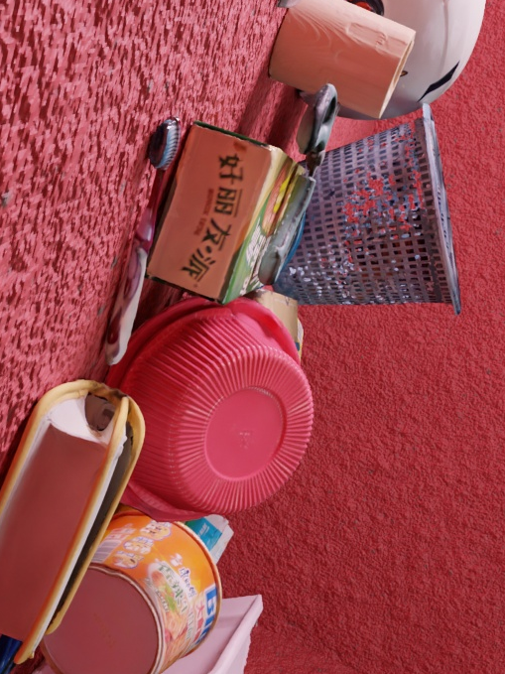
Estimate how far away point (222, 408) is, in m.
0.673
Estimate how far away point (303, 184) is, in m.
0.693
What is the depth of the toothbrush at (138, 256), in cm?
57.5
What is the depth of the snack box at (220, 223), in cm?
71.8
